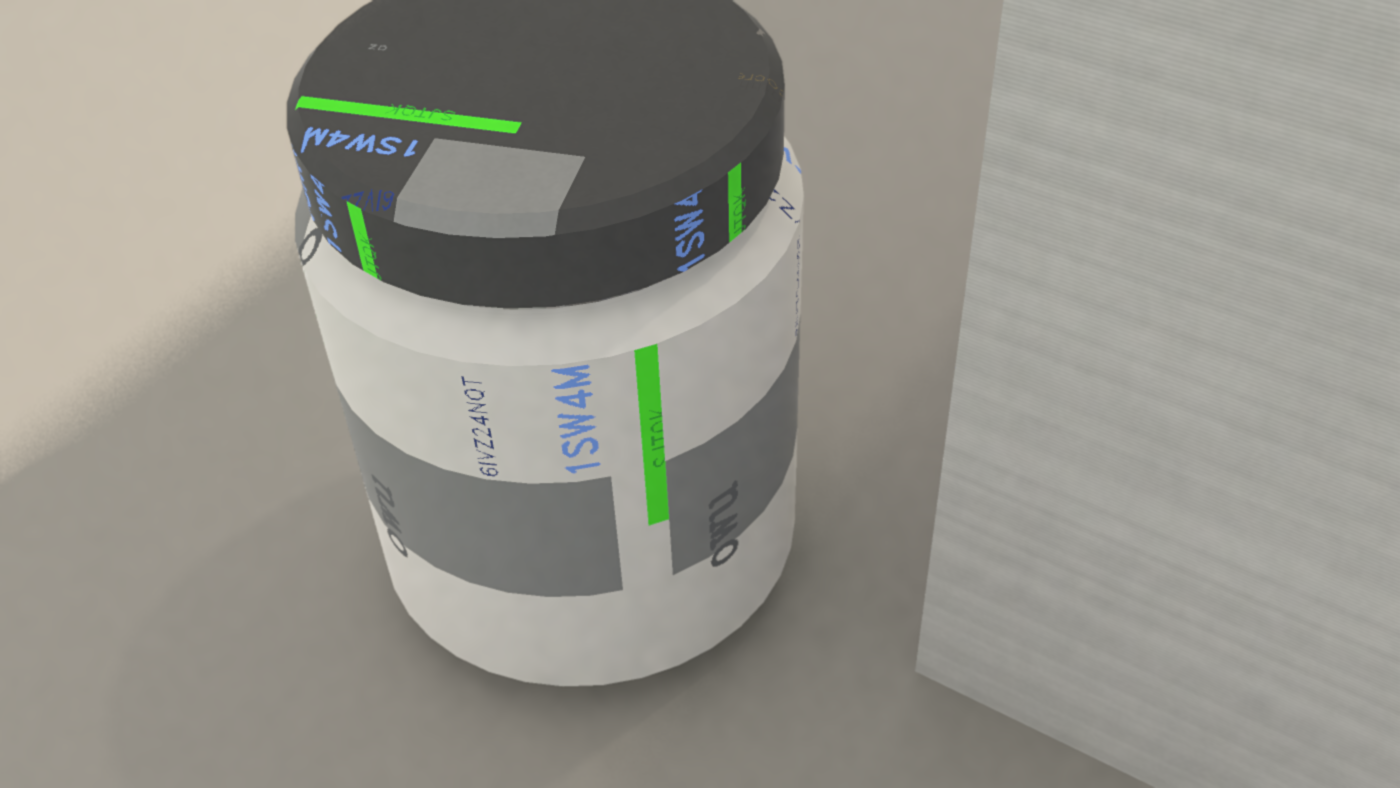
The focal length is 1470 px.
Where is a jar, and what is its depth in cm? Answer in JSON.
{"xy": [560, 317], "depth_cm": 18.2}
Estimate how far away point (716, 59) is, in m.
0.193
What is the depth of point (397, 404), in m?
0.195
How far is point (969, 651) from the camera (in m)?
0.227
